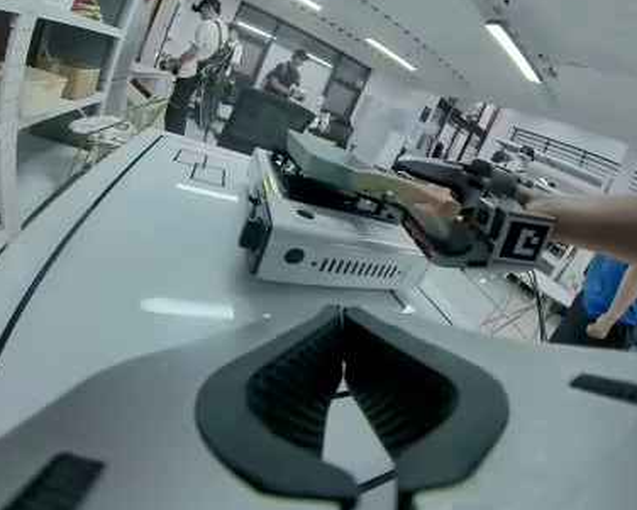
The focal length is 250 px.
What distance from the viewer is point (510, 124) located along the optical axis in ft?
11.527

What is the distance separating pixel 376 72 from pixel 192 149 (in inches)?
191.88

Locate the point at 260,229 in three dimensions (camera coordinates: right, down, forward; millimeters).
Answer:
(-65, -27, 282)

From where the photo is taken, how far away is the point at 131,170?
36.6 cm

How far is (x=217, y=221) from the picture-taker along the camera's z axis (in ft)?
1.202

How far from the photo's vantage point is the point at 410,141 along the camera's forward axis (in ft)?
14.216

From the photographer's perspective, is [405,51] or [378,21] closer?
[378,21]

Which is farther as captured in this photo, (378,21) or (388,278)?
(378,21)

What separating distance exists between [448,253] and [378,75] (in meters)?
5.133

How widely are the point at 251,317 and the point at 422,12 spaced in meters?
4.015

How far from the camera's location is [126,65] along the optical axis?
1.384 meters

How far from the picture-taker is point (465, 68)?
10.726 feet

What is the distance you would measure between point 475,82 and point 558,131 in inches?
70.64

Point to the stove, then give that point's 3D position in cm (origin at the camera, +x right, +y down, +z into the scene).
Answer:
[327, 249], at (1.0, -0.5, 28.8)

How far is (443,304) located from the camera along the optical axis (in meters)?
0.421

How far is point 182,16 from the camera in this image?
8.087 ft

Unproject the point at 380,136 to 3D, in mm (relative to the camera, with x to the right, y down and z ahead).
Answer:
(1162, -2213, 4355)

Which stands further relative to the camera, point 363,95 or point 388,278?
point 363,95
